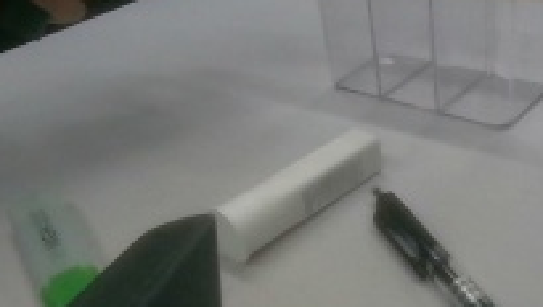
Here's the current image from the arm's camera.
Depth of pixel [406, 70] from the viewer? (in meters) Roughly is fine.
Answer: ~0.33 m
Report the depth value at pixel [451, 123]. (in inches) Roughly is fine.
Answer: ~12 in
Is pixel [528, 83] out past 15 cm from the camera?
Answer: Yes
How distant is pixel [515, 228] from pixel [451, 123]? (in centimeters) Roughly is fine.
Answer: ~10 cm
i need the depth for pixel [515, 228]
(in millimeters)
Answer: ~230 mm
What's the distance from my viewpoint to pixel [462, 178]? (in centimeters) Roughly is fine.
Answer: ~27 cm
